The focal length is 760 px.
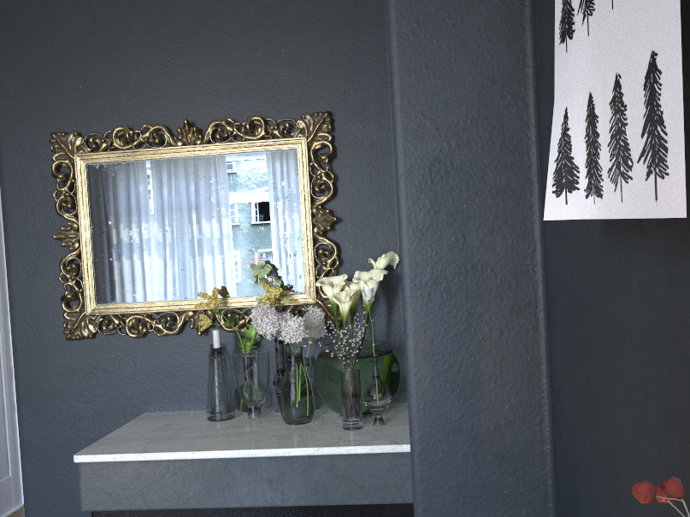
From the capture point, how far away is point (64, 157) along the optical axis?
9.19 ft

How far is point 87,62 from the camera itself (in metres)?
2.82

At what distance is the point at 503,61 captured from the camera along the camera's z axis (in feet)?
5.26

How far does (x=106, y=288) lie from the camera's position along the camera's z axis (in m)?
2.79

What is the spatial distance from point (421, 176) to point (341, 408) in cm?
108

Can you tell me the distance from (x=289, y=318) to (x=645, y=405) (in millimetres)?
1584

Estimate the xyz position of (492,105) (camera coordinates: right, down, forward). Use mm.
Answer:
(309, -320, 1605)

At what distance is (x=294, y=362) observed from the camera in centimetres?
245

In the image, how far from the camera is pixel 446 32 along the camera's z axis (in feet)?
5.29

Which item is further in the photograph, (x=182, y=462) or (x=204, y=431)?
(x=204, y=431)

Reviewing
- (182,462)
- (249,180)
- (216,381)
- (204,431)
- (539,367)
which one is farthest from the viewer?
(249,180)

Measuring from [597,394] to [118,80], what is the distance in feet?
7.27

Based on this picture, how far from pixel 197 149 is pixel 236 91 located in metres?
0.26

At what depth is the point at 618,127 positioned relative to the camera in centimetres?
65

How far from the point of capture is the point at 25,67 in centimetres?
284

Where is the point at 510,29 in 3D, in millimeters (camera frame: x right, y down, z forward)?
(345, -476, 1603)

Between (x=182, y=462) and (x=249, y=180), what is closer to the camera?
(x=182, y=462)

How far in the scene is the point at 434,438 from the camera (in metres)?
1.62

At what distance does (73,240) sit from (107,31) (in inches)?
30.7

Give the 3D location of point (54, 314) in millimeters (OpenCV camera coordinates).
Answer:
(-1094, 209, 2834)

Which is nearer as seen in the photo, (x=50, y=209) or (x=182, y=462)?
(x=182, y=462)

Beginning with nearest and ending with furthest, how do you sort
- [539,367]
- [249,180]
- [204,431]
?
[539,367]
[204,431]
[249,180]

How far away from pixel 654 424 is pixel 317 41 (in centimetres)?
214
